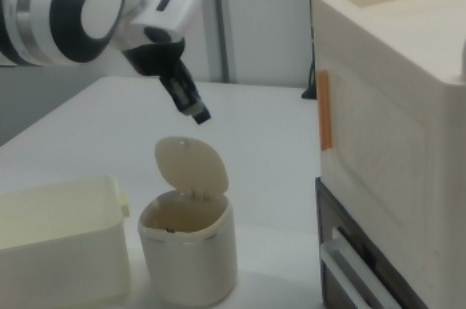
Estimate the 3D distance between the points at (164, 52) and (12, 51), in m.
0.192
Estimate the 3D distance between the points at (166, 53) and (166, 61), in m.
0.011
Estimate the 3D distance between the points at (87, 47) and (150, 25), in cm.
9.8
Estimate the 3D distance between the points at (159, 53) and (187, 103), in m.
0.072
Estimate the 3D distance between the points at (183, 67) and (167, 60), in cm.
4.1
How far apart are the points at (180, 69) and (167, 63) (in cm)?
3.8
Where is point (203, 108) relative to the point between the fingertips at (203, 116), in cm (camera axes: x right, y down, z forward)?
0.0, -0.7, -2.0
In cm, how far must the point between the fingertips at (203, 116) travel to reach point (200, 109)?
2.9
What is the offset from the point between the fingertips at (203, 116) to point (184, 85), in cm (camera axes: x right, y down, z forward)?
-2.4, -2.4, -8.6
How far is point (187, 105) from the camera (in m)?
1.020
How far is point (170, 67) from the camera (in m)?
0.994
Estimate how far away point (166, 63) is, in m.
0.988
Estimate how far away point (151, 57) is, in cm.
97.7
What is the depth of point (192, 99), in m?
1.011
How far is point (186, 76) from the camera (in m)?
1.034
